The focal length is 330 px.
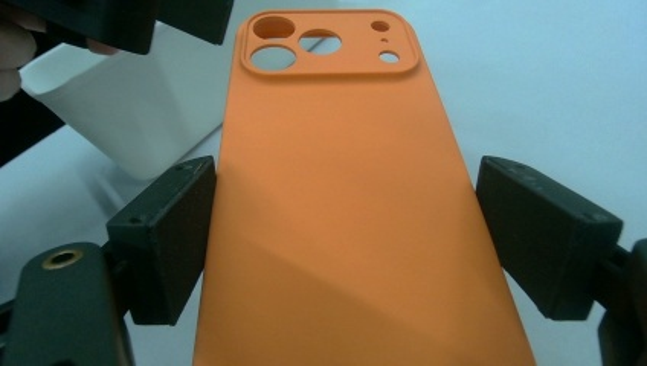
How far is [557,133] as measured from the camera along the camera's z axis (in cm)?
18.8

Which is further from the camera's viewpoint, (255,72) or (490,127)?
(490,127)

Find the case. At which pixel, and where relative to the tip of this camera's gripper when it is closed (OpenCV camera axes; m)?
(344, 189), offset (-0.003, -0.005, -0.027)

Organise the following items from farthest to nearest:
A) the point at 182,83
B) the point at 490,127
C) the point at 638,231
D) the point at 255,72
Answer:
the point at 182,83 → the point at 490,127 → the point at 638,231 → the point at 255,72

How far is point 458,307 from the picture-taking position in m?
0.070

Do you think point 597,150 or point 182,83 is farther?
point 182,83

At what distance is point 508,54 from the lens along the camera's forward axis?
246 mm

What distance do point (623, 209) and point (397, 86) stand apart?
0.129 meters

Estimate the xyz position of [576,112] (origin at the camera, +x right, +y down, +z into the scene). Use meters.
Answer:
(0.149, -0.042, 0.194)

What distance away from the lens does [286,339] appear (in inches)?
2.67

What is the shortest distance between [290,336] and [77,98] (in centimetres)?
21.7

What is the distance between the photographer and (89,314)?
46mm

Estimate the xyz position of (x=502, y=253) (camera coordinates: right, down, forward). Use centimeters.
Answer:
(4.3, 1.7, 7.9)

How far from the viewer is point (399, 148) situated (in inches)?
3.66

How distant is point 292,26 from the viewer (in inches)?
4.99

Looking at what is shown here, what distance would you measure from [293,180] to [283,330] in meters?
0.036

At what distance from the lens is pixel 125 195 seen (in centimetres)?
27.3

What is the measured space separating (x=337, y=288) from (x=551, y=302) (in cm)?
4.3
